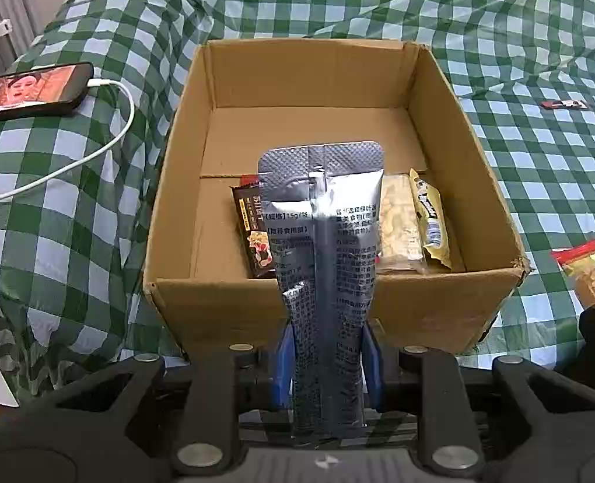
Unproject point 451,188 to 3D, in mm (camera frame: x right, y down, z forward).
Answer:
(158, -54, 423)

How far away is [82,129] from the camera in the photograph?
370 mm

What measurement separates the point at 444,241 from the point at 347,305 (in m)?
0.286

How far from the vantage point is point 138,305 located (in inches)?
15.96

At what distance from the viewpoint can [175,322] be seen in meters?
0.310

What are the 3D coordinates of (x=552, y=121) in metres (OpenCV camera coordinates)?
(0.401, -0.188, 0.583)

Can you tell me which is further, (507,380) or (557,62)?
(557,62)

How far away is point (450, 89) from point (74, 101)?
37.8 cm

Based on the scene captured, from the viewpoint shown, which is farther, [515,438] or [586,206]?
[586,206]

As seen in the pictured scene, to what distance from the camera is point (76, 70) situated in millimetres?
380

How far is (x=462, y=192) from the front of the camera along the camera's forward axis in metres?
0.399

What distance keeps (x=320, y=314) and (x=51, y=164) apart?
0.310 meters

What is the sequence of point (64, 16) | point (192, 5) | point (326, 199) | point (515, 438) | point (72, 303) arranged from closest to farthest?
point (515, 438), point (326, 199), point (72, 303), point (64, 16), point (192, 5)

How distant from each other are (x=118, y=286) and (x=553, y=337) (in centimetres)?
43.1

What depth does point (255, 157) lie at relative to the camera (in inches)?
19.44

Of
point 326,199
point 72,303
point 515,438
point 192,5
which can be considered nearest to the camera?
point 515,438

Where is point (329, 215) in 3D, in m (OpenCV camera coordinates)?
(0.009, -0.008, 0.126)

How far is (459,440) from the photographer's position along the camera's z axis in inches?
2.45

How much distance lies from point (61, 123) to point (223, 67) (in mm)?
221

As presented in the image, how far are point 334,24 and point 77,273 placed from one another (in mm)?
563

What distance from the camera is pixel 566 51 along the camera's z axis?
0.655 m

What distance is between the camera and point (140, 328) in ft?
1.295

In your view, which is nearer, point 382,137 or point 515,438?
point 515,438
